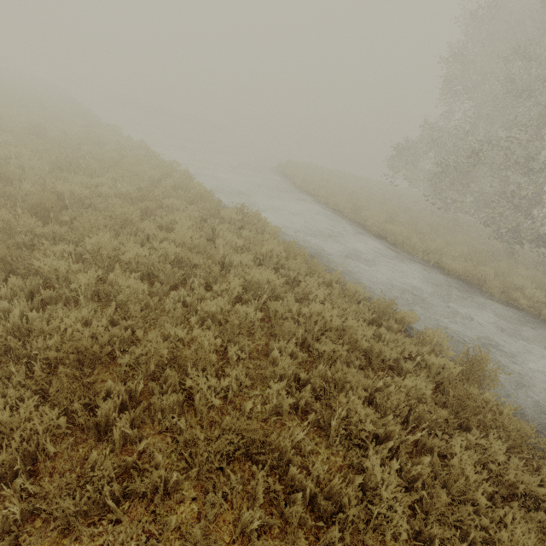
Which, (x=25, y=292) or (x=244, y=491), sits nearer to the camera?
(x=244, y=491)

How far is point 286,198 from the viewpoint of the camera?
15445 millimetres

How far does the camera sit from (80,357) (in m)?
3.11

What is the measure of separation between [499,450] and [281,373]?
9.72 ft

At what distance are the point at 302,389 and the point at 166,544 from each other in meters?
2.10

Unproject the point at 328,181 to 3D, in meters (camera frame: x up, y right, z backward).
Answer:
(7.19, 4.31, -21.39)

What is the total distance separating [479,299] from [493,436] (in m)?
7.13

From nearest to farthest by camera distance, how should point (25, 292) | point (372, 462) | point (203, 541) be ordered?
point (203, 541)
point (372, 462)
point (25, 292)

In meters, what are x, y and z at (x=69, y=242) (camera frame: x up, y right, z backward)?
(0.61, -4.11, -5.51)

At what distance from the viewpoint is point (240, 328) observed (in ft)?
15.8

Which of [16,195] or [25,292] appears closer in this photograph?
[25,292]

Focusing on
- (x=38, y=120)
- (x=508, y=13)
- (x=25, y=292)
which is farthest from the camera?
(x=508, y=13)

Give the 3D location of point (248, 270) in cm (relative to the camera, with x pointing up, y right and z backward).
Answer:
(5, -52, -581)

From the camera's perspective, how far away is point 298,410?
3.69m

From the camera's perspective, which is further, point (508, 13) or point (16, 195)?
point (508, 13)

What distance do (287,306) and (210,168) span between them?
1505cm

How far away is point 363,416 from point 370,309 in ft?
10.0

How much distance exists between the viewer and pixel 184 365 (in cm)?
346

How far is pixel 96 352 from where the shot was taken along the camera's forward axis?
3.26 meters

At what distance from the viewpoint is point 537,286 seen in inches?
401

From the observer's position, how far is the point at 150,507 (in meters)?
2.45
